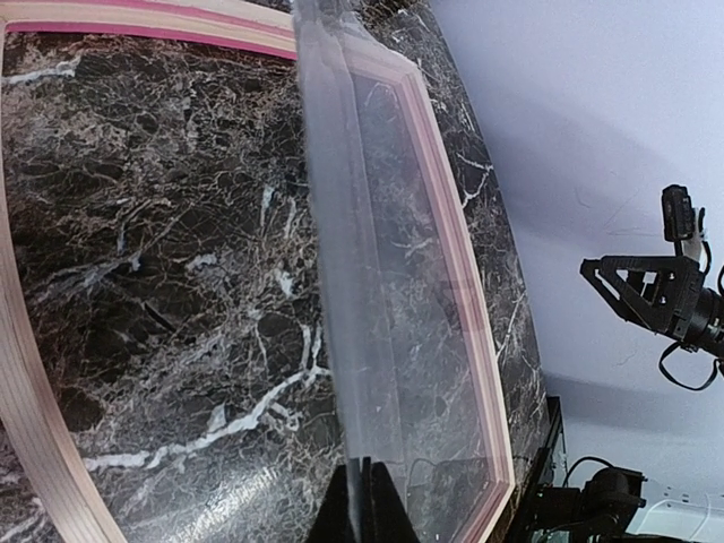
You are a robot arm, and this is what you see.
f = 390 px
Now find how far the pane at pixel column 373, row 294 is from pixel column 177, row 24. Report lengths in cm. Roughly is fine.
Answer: Best guess: 19 cm.
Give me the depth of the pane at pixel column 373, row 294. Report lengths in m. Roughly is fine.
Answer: 0.24 m, roughly.
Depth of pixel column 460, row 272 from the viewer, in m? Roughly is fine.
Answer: Close to 0.32 m.
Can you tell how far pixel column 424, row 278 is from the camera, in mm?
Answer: Approximately 290 mm.
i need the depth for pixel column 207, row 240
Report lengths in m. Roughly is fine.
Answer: 0.16 m or so.
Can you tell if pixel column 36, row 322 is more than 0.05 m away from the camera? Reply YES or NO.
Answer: YES.
